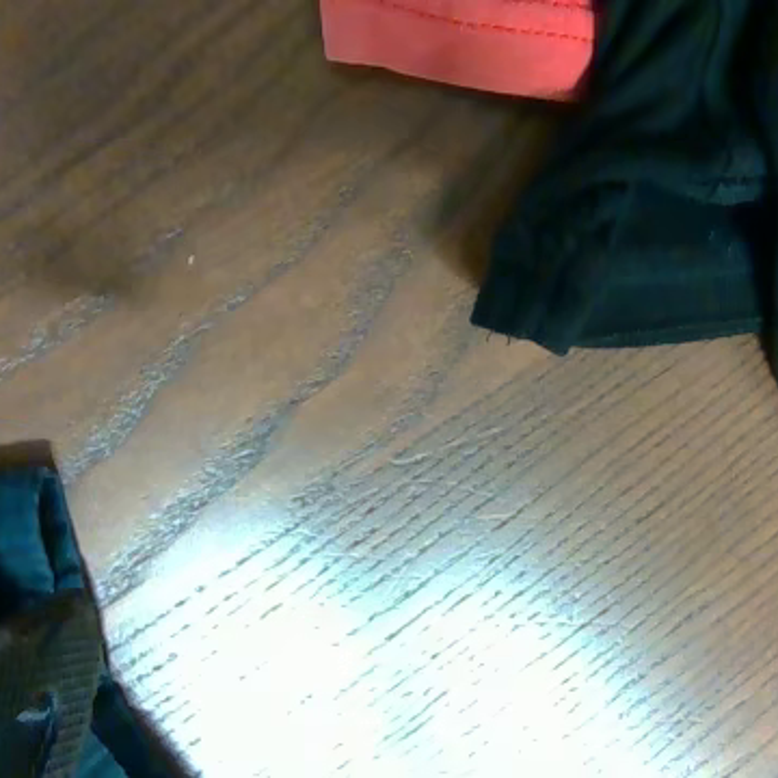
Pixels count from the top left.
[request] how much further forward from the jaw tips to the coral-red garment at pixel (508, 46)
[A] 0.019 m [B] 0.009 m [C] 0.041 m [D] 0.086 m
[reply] D
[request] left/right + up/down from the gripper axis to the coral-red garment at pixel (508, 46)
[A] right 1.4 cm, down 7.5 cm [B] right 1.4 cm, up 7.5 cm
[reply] B
